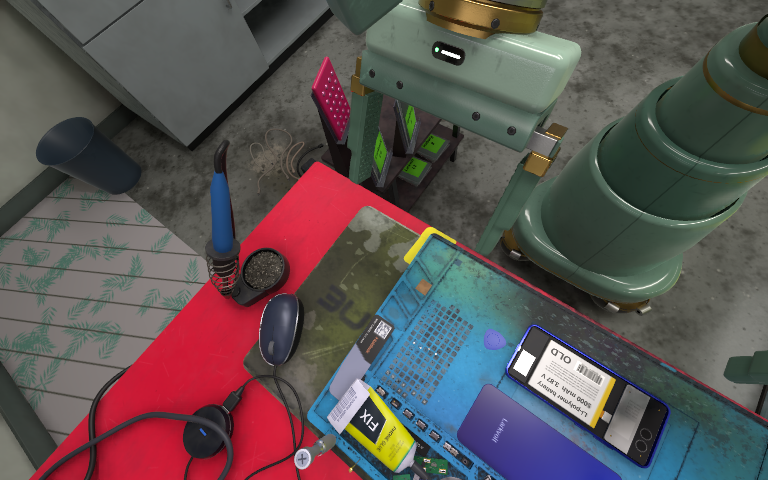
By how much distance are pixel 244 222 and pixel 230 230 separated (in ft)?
3.781

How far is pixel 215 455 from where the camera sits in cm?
40.4

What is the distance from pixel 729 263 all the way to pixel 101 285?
2.459 m

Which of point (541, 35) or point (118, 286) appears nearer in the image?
point (541, 35)

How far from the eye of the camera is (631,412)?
0.357 metres

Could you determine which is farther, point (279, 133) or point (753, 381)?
point (279, 133)

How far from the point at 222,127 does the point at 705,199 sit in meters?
1.884

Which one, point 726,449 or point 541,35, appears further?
point 726,449

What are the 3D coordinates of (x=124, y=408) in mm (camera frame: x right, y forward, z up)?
(-359, 441, -233)

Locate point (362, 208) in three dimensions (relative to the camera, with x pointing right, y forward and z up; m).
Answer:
(-0.035, 0.513, 0.051)

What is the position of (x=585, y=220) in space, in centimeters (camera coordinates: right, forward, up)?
(49.8, 78.8, 4.8)

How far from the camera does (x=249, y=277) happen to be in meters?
0.472

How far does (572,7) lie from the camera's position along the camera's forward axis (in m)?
1.697

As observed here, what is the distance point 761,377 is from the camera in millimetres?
241

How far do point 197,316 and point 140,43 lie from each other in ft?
4.192

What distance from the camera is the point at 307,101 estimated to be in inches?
65.93

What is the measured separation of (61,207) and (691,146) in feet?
7.872

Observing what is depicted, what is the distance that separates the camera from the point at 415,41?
0.171 meters

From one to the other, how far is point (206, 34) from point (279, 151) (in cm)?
54.5

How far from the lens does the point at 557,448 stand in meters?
0.357

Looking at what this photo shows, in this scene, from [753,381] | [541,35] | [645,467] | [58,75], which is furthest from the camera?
[58,75]

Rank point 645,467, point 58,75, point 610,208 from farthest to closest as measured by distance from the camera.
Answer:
1. point 58,75
2. point 610,208
3. point 645,467

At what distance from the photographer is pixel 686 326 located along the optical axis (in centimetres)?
105.3
